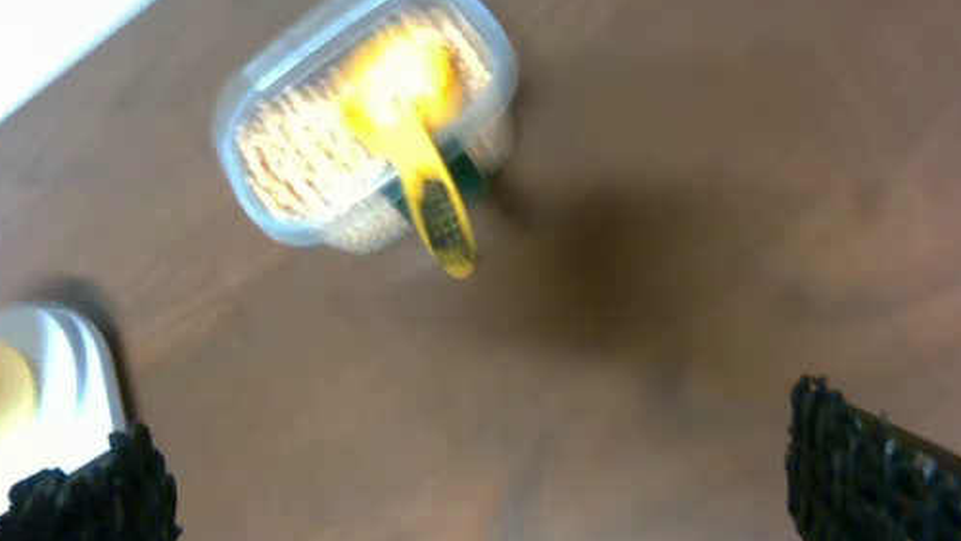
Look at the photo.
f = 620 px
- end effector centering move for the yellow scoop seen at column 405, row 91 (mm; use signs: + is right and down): -29, -7
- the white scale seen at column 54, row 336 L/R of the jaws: left
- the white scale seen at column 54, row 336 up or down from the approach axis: down
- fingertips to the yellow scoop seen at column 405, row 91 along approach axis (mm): 266
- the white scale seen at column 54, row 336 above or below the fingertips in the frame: above
